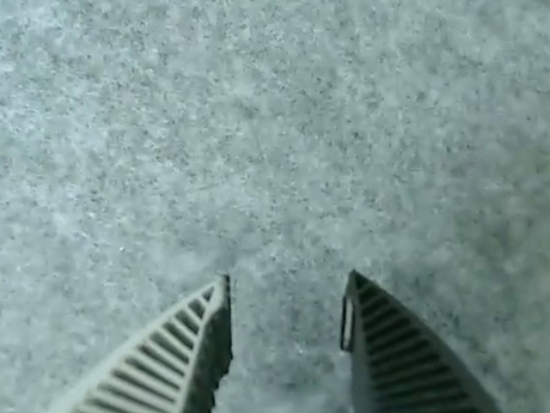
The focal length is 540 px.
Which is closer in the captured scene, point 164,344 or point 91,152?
point 164,344

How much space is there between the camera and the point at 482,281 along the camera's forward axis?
0.493ft

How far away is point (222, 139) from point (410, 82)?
0.181 feet

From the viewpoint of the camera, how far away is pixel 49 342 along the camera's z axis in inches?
5.76

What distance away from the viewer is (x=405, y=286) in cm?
14.8

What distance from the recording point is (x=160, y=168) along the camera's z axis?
0.485 feet

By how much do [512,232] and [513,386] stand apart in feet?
0.14

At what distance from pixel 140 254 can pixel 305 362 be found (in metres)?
0.05

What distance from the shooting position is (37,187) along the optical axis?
0.15 meters

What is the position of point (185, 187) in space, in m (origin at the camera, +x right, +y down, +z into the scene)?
(-0.024, -0.005, 0.147)

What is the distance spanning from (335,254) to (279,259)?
1.5 cm

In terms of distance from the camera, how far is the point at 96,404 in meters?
0.09

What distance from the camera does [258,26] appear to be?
0.15 metres

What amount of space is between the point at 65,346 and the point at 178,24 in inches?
3.66

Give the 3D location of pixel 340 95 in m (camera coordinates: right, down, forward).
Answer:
(0.018, -0.031, 0.152)

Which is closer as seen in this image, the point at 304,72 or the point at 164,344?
the point at 164,344

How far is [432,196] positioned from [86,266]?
9.6 centimetres

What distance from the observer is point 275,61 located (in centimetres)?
15.2

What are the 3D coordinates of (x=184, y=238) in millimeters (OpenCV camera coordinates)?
(-24, 9, 146)

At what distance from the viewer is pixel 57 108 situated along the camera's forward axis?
0.15 meters

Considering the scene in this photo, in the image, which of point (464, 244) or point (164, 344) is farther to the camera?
point (464, 244)
